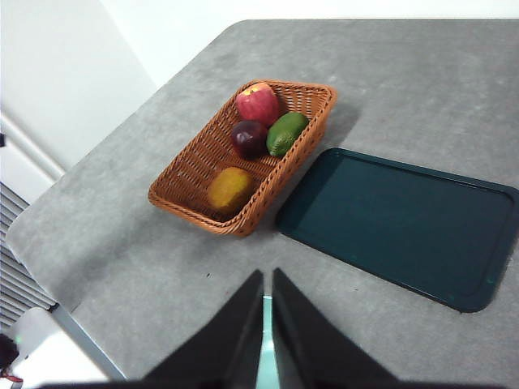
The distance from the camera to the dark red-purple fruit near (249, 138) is 54.8 cm.
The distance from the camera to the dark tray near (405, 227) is 43.3 cm.
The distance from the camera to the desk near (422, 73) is 60.1 cm.
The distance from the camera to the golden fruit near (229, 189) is 50.4 cm.
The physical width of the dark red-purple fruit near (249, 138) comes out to 5.1 cm.
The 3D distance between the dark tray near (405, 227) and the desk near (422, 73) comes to 30.4 cm.
